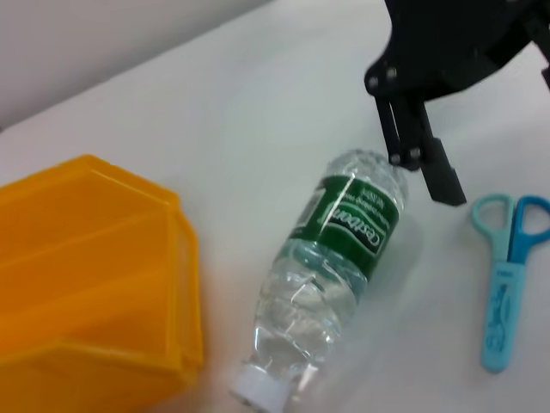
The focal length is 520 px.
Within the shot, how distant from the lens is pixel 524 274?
1.074 feet

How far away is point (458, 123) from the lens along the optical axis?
42.6 cm

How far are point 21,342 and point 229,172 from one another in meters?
0.222

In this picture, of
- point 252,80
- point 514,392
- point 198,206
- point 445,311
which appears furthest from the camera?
point 252,80

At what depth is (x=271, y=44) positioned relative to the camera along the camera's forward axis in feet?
1.948

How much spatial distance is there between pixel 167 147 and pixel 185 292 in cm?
22.9

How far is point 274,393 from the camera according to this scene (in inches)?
11.50

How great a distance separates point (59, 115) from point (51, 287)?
0.301 meters

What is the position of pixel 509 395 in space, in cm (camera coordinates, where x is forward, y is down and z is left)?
(28.8, 10.2, -13.1)

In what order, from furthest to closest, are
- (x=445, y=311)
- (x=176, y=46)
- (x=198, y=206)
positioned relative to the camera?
(x=176, y=46), (x=198, y=206), (x=445, y=311)

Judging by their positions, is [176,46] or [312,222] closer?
[312,222]

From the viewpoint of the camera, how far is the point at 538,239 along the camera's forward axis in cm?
33.6

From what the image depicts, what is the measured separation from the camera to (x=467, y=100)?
1.439 ft

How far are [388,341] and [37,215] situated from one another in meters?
0.253

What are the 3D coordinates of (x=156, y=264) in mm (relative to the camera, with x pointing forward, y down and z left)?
(418, 45, 90)

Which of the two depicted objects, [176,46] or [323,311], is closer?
[323,311]

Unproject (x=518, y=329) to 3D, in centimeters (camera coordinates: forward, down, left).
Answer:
(30.8, 7.1, -14.5)

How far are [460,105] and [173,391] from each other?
31.5 centimetres

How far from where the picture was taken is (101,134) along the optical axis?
0.590m

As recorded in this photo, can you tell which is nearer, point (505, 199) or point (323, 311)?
point (323, 311)

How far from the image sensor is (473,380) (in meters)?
0.299

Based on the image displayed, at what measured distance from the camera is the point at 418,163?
29.0cm

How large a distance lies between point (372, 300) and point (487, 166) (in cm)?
13.6
